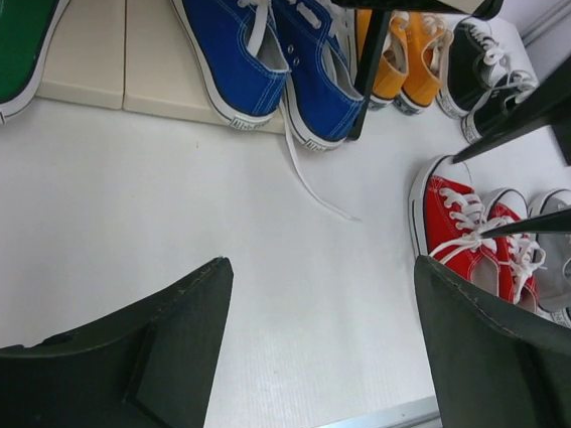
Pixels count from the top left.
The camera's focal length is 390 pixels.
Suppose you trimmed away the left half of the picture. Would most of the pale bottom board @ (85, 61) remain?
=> no
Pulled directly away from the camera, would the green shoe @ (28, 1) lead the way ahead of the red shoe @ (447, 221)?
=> no
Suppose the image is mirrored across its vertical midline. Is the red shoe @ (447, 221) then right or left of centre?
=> left
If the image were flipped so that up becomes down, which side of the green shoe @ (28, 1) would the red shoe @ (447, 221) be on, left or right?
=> right
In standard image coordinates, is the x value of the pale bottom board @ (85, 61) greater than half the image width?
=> no
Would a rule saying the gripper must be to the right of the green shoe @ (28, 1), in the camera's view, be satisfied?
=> yes
